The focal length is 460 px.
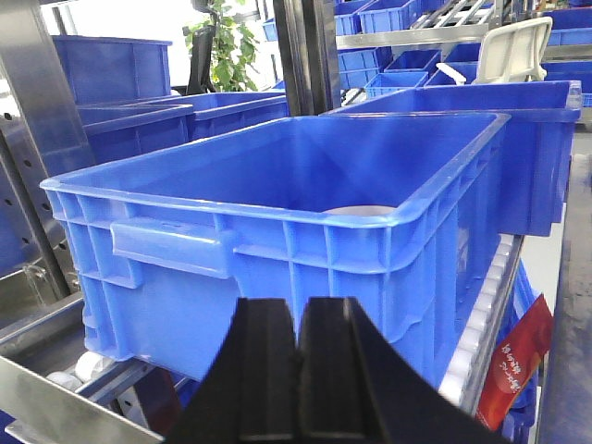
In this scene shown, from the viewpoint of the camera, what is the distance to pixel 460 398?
36.1 centimetres

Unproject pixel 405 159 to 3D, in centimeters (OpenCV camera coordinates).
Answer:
(15.7, -6.7, 64.0)

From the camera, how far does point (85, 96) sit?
1180 mm

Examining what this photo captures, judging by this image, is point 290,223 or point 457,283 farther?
point 457,283

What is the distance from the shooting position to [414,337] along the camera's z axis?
0.959 feet

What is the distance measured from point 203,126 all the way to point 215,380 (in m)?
0.805

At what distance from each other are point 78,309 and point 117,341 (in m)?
0.102

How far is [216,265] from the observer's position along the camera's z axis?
286mm

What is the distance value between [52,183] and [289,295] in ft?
0.722

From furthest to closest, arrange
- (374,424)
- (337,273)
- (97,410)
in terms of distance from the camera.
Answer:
(97,410) > (337,273) > (374,424)

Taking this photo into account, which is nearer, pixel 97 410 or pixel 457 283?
pixel 97 410

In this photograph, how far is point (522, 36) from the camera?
213.7 centimetres

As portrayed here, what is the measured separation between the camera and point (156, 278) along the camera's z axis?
0.352m

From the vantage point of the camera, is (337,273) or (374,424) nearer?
(374,424)

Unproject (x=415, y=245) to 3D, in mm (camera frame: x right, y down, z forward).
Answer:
(71, 23, 267)

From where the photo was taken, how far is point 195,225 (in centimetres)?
30.4

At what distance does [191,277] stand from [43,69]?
0.280 m

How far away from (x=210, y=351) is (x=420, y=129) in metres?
0.418

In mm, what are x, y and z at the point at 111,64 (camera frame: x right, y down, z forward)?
(-485, -380, 1219)

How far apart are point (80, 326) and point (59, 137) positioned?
195 millimetres

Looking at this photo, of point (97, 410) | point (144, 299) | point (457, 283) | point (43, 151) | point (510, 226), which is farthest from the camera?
point (510, 226)

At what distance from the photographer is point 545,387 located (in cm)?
34.0

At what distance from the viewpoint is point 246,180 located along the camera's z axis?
627 millimetres
